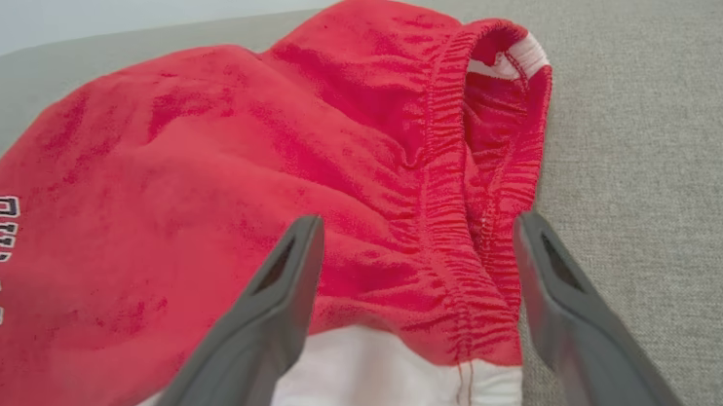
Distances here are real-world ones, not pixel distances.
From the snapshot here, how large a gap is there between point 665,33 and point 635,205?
14.9cm

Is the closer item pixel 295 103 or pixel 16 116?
pixel 295 103

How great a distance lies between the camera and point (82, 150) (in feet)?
0.793

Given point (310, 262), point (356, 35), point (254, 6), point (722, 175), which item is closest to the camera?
point (310, 262)

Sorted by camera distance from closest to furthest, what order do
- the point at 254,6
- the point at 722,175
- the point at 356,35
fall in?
the point at 722,175
the point at 356,35
the point at 254,6

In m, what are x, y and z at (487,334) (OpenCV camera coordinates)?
(0.031, 0.033, 0.114)

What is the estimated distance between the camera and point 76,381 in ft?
0.612

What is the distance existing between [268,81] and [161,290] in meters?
0.101

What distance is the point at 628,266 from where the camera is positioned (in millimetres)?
160

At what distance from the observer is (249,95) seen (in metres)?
0.228

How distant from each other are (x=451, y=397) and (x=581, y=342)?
2.01 inches

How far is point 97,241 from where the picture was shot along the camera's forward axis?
0.216m

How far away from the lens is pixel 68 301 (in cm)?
20.1

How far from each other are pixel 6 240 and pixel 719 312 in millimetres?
274

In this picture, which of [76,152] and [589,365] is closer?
[589,365]

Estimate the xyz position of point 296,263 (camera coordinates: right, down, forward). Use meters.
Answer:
(-0.013, 0.012, 0.097)

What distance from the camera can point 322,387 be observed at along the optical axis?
13.0 cm

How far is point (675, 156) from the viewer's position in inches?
7.36

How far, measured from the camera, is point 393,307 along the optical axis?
0.119 metres

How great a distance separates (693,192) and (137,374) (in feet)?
0.709

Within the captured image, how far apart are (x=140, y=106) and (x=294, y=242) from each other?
6.64 inches

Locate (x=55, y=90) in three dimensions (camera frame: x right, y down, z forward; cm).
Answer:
(-24.5, -9.1, 41.9)

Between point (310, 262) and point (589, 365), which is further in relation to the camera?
point (310, 262)
